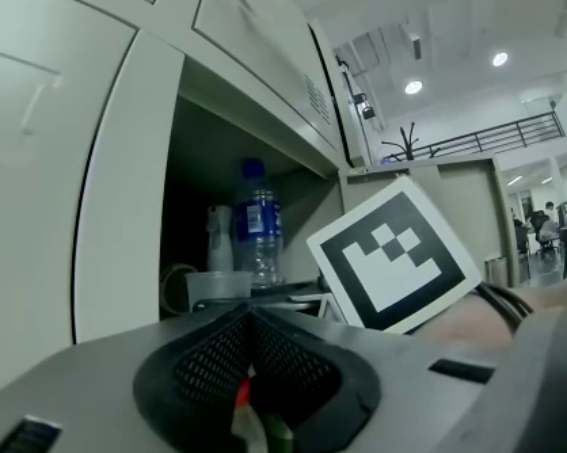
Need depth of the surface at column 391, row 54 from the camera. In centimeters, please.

316.7 centimeters

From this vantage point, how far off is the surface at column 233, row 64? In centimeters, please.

11.9 centimeters

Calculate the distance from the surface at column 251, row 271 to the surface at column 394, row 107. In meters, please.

6.243 meters

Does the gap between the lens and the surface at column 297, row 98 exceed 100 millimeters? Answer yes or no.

yes

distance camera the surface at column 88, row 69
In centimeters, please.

4.3 centimeters

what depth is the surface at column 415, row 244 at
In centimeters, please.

9.1 centimeters

